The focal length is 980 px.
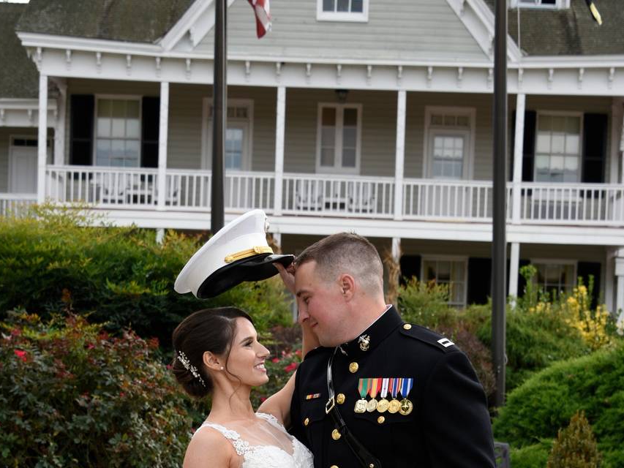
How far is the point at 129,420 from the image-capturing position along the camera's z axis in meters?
5.98

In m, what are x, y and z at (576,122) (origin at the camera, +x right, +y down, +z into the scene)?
(5.85, -2.47, 21.54)

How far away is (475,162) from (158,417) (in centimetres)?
1613

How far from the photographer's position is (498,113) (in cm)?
1008

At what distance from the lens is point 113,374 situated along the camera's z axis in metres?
6.18

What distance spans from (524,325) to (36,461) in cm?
866

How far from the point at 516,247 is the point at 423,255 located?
268 cm

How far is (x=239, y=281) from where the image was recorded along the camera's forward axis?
363 cm

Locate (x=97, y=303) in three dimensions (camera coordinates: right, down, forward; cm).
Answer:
(-182, 59, 829)

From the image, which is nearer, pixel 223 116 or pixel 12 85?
pixel 223 116

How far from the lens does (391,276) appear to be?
1454cm

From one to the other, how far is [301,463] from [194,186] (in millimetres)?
16191

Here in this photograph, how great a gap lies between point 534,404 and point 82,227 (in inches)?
198

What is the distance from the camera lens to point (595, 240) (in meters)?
19.7

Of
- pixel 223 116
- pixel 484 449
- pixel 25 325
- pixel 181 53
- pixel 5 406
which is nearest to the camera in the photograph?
pixel 484 449

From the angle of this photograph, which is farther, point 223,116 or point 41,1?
point 41,1

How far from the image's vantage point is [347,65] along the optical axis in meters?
19.6

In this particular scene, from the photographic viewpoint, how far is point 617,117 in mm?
21172

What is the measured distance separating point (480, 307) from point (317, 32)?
8.33 meters

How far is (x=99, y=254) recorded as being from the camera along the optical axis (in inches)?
340

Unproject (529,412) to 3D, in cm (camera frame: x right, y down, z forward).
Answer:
(178, 146, 798)

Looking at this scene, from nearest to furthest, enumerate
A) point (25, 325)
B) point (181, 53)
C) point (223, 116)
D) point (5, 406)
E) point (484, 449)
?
point (484, 449), point (5, 406), point (25, 325), point (223, 116), point (181, 53)

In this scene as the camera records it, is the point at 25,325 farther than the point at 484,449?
Yes
